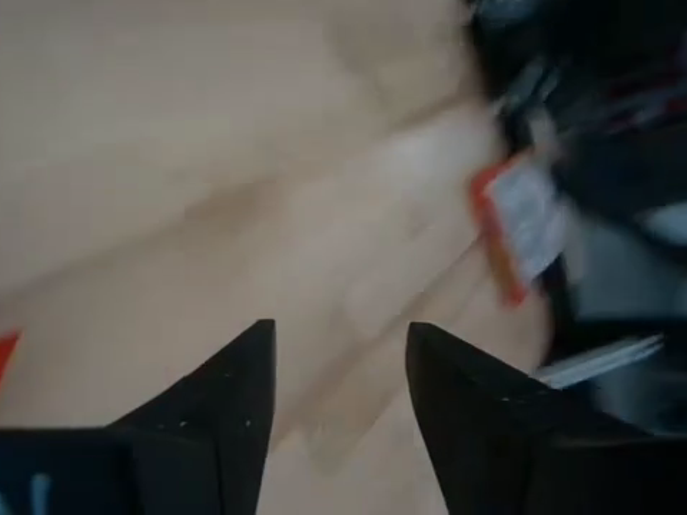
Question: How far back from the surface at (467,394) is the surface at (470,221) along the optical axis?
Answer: Relative to the surface at (467,394), the surface at (470,221) is further back by 41.9 cm.

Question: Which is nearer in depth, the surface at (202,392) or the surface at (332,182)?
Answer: Of the surface at (202,392) and the surface at (332,182), the lower depth value goes to the surface at (202,392).

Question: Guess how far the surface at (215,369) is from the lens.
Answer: The surface at (215,369) has a depth from the camera of 7.5 cm.

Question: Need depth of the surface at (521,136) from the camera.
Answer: Looking through the camera, the surface at (521,136) is about 56.9 cm away.

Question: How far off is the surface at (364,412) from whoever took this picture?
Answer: The surface at (364,412) is at a depth of 32.6 cm.

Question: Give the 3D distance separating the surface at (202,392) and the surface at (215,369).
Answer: The distance of the surface at (202,392) from the surface at (215,369) is about 0.9 cm.

